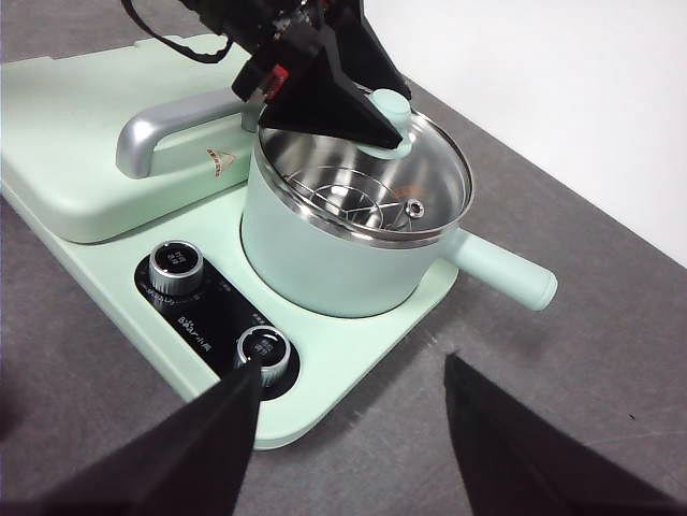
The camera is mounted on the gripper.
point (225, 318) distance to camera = 320 mm
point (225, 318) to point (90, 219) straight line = 107 mm
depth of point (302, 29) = 273 mm
